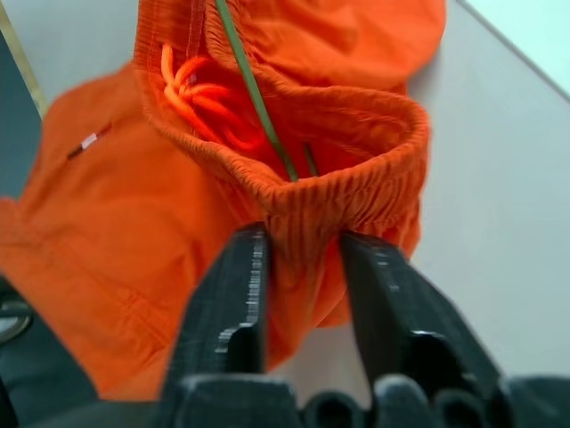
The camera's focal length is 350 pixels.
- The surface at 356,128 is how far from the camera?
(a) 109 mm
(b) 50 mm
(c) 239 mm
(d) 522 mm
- a
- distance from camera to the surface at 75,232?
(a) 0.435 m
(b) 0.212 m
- b
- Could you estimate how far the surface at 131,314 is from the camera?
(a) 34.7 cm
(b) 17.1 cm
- b
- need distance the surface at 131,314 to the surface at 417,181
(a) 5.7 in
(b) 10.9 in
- a
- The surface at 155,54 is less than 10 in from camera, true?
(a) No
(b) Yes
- b
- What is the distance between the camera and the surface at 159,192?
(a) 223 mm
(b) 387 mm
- a
